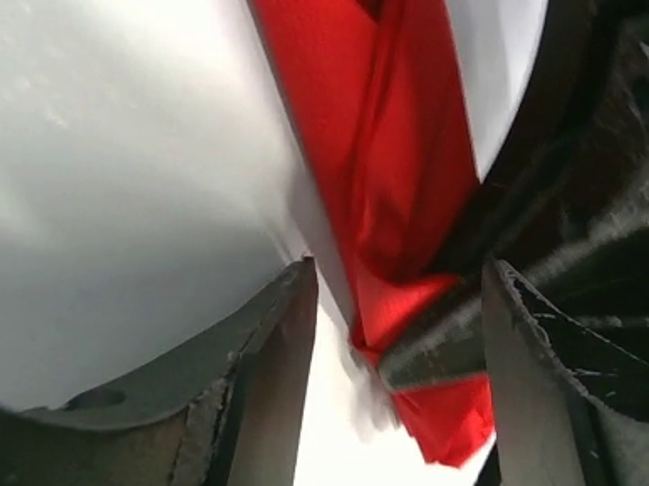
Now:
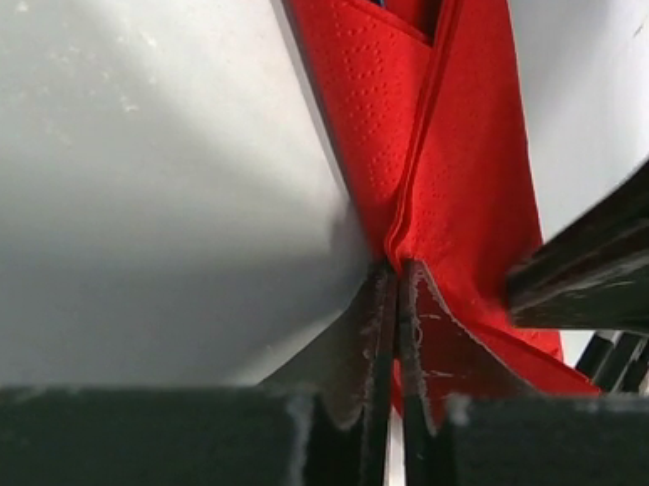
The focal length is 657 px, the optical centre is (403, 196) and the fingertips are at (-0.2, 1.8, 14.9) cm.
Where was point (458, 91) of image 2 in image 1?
[405, 67]
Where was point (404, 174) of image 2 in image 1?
[357, 142]
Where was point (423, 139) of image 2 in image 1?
[378, 112]
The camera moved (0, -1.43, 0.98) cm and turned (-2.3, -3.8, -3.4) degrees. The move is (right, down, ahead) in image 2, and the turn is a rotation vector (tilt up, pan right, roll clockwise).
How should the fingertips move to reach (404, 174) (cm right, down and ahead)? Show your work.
Same point in image 1: (357, 142)
Lens distortion: small
Without the rotation = (357, 142) rotated by (2.3, 3.8, 3.4) degrees = (405, 114)
Parallax in y = 114 − 174 = -60 px
Pixels from centre = 114 − 196 = -82 px
Depth = (focal length × move down − pixels from centre × move ahead) / parallax = (657 × (-1.43) − (-82) × 0.98) / (-60) = (-939.51 − (-80.36)) / (-60) = -859.15 / (-60) = 14.3 cm
Right of the camera = (x − centre x) × depth / focal length = (404 − 403) × 14.3 / 657 = 0.0 cm
Down from the camera = (y − centre y) × depth / focal length = (174 − 196) × 14.3 / 657 = -0.5 cm
From the fingertips = (right, down, depth) − fingertips = (0.0, -0.5, 14.3) − (-0.2, 1.8, 14.9) = (0.2, -2.3, -0.6) cm
Between the fingers? no
